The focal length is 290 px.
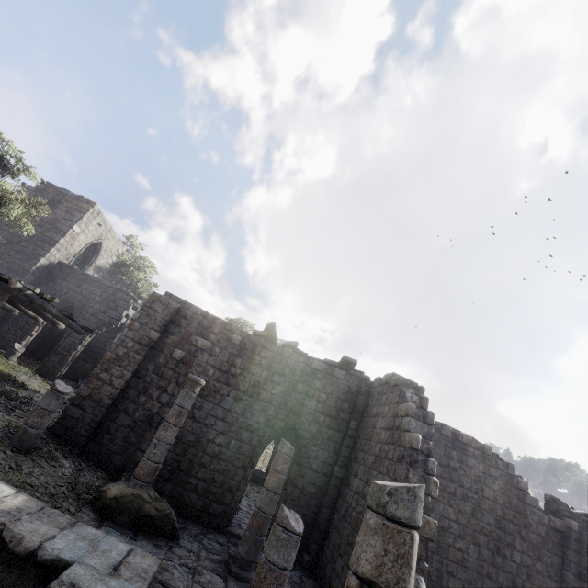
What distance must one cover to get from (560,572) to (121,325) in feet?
88.1

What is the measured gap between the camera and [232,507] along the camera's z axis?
34.6ft

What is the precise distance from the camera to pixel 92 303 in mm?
19109

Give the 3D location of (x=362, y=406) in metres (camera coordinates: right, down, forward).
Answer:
(2.89, 4.76, 12.42)

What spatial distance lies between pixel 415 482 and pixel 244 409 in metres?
6.87

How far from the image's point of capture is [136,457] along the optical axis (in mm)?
10680

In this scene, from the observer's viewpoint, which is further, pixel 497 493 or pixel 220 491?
pixel 497 493

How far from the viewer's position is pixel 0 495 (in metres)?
5.69

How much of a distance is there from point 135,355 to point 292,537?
9.23 m

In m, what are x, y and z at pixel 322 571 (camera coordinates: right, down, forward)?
(0.91, 8.72, 9.26)

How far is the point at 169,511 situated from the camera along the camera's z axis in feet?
26.3

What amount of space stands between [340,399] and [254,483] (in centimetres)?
1081

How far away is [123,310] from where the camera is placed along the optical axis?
757 inches

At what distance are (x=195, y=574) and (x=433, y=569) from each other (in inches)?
363

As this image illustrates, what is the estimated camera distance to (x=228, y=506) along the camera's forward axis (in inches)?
415

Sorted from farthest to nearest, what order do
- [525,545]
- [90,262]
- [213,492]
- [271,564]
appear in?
[90,262] > [525,545] > [213,492] > [271,564]

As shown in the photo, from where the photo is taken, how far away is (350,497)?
9.72 meters

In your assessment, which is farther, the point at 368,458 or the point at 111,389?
the point at 111,389

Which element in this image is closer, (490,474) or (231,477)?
(231,477)

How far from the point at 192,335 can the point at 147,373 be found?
7.32ft

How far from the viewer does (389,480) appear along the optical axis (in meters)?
7.99

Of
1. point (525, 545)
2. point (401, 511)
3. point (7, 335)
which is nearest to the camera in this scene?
point (401, 511)

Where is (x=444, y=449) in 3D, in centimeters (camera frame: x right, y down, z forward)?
(641, 664, 1254)
